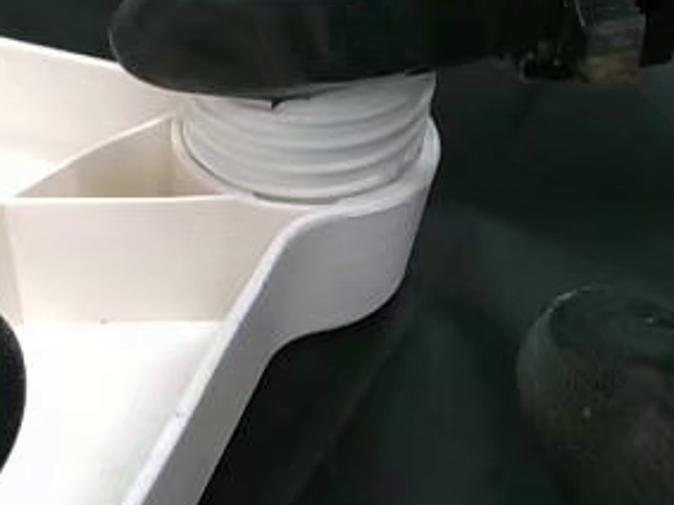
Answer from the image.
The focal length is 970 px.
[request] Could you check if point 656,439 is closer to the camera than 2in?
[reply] no
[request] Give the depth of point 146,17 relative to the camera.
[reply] 6.3in
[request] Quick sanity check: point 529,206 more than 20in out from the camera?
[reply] no
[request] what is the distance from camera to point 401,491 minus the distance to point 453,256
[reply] -1.9in
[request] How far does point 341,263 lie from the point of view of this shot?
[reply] 7.5in
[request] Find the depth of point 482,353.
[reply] 8.7in
